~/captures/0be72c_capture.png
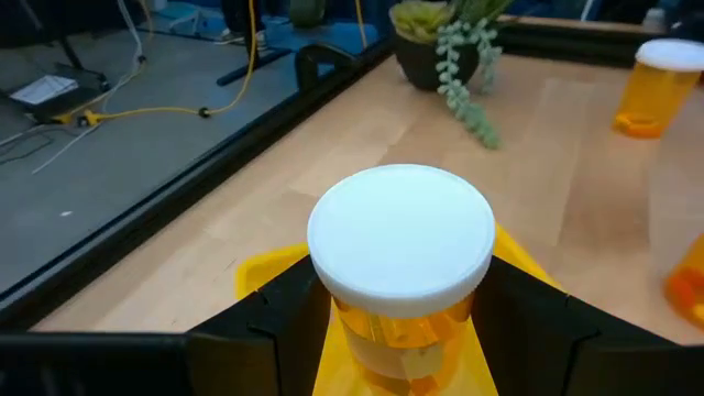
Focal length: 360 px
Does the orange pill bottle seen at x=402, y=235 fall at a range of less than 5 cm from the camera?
no
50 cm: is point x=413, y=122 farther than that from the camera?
no
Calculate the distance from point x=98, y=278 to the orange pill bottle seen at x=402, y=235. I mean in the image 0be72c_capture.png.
22 cm
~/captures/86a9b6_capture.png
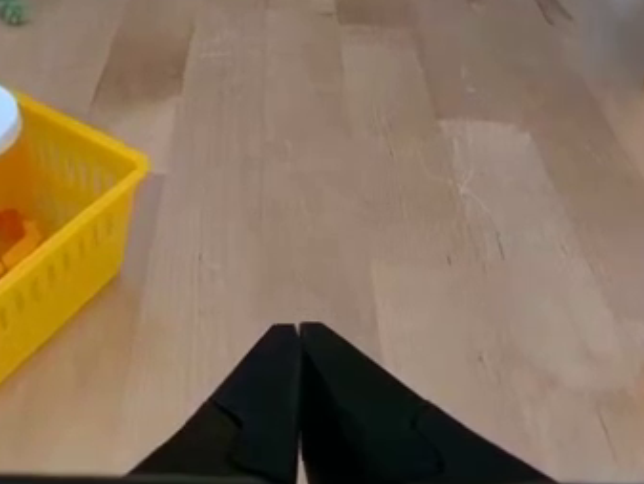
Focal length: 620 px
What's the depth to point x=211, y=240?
27 cm
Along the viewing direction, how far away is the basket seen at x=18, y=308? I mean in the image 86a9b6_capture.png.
18 cm
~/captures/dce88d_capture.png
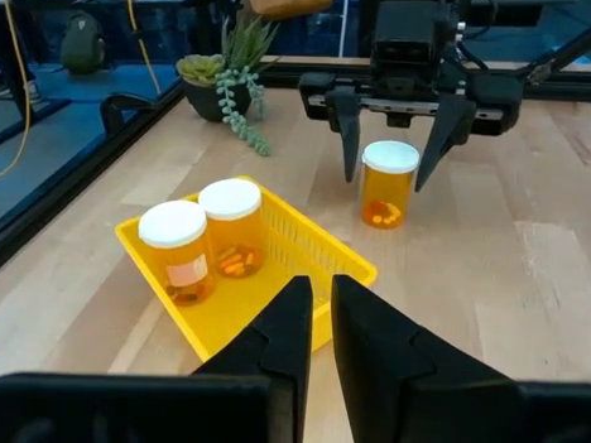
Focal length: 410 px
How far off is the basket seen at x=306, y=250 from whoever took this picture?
30 cm
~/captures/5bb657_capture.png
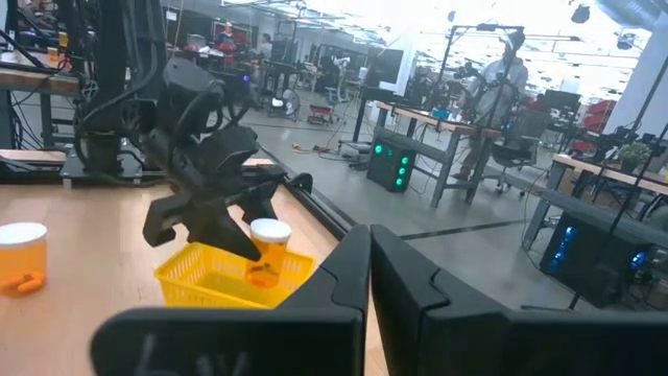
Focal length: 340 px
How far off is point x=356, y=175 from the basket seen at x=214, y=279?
363 cm
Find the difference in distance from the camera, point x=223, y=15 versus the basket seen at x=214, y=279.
390 cm
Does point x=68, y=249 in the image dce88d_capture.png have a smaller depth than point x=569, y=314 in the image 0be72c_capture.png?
no
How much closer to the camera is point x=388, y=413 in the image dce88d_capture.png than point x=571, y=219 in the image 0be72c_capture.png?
17 cm
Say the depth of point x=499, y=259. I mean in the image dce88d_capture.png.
34 cm
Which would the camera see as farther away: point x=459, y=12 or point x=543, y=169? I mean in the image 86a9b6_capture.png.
point x=459, y=12
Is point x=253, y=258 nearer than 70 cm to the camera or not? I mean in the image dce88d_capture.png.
yes
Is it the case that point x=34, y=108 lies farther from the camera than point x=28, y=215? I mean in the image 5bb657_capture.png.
yes
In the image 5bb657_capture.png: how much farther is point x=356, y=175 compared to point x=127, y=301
366 cm
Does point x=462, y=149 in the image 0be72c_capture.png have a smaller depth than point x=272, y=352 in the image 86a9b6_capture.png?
no
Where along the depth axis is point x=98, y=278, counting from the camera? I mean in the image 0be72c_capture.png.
22 cm
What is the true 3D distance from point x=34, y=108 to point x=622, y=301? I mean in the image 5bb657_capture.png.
435 cm
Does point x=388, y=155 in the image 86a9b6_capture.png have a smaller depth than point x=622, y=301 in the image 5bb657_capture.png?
yes
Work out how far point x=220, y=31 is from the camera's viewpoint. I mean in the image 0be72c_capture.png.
348 cm
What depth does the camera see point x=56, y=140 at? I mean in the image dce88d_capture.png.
248 cm
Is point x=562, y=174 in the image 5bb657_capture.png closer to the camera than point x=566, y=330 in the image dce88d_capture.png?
no
